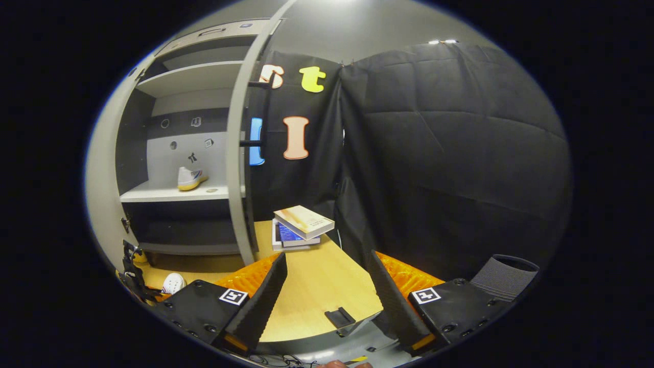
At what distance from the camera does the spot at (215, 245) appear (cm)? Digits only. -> 38.1
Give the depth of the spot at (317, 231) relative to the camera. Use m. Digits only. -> 0.672
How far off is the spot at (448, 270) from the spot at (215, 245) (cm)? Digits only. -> 95.6
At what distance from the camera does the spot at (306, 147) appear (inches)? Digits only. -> 37.9
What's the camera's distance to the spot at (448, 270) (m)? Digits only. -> 0.507
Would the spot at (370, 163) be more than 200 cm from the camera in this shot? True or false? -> false
